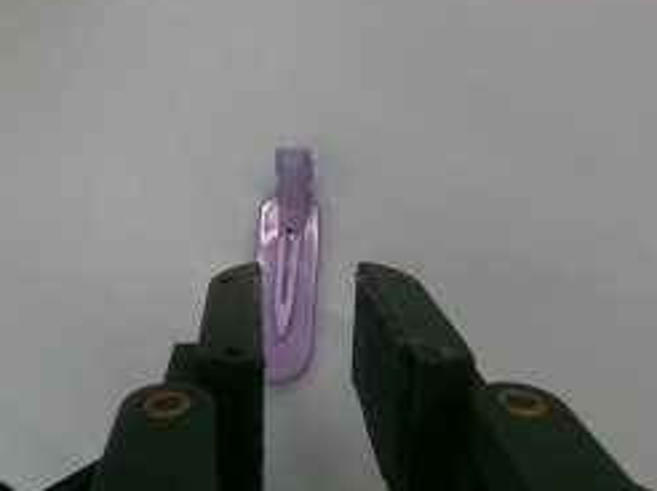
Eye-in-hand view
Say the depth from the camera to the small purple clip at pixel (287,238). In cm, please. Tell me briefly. 13.9 cm from the camera.
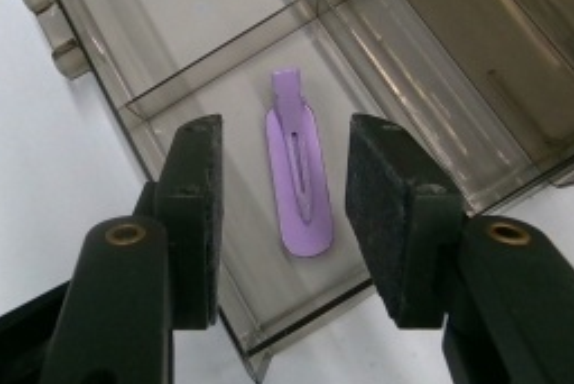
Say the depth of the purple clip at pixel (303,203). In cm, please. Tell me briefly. 14.1 cm from the camera.
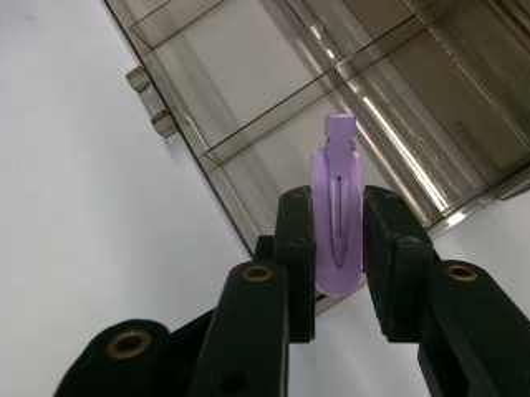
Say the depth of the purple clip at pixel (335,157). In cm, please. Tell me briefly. 9.2 cm from the camera.
